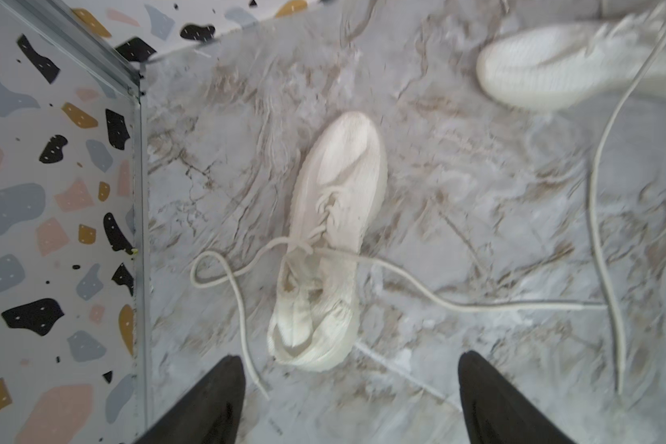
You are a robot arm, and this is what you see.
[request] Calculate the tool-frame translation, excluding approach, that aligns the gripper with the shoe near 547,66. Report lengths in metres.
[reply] 0.196 metres to the right and 0.088 metres up
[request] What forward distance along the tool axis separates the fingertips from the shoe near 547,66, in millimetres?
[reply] 239 millimetres
